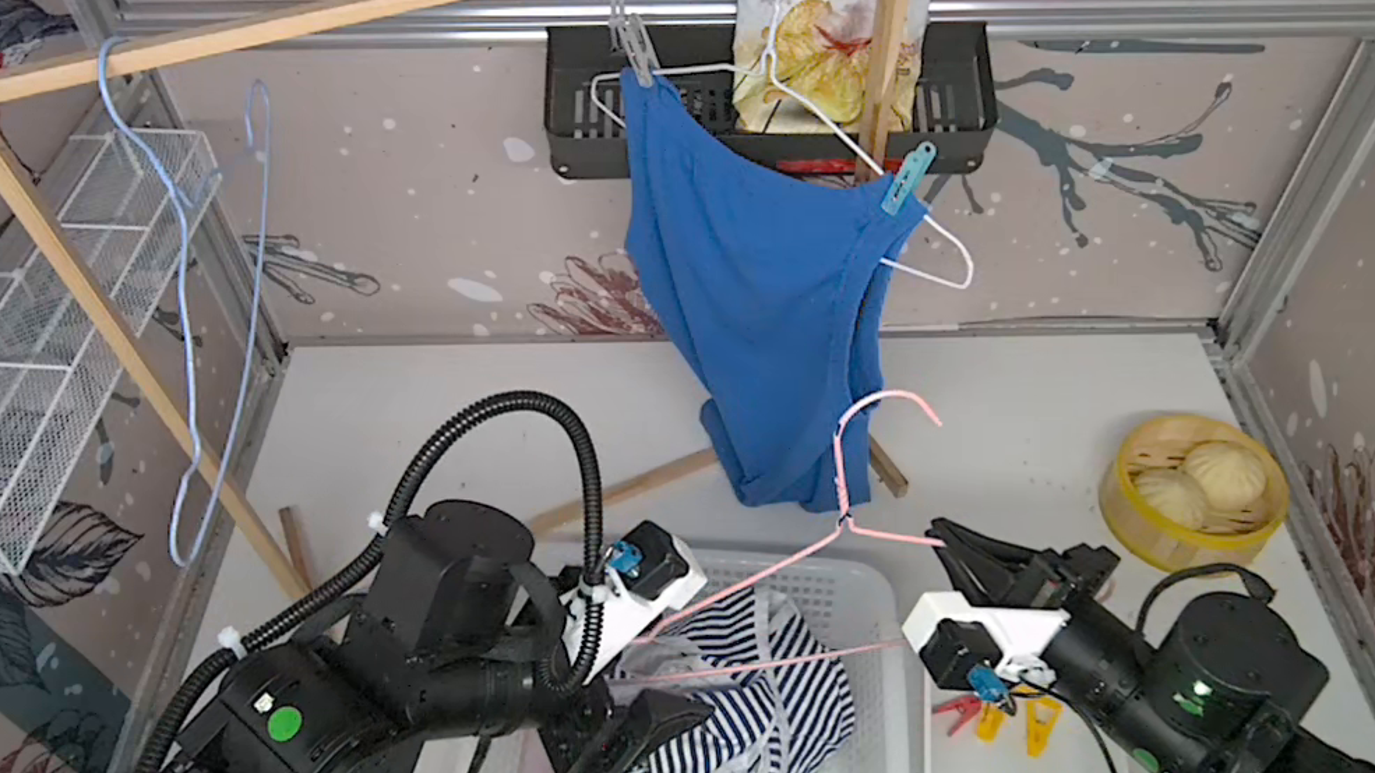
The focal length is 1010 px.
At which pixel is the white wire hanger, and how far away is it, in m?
(769, 59), 0.915 m
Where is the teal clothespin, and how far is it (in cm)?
(909, 173), 70.8 cm
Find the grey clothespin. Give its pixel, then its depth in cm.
(645, 63), 81.7 cm
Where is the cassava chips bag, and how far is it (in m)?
(811, 3), 0.871 m
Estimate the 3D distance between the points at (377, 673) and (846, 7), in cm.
67.1
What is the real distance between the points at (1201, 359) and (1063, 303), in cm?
17.4
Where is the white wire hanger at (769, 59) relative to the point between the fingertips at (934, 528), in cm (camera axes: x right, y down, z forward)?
-9.1, -39.7, 24.8
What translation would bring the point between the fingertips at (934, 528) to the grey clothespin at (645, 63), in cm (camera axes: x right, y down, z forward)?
-19.8, -35.9, 15.0
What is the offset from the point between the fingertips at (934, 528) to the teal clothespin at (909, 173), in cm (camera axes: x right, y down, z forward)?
-0.8, -24.3, 4.1
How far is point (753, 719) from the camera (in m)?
0.782
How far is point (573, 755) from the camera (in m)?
0.567
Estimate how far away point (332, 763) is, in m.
0.439
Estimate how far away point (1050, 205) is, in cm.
118.2
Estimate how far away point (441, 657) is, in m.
0.489
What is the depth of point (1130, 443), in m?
1.103
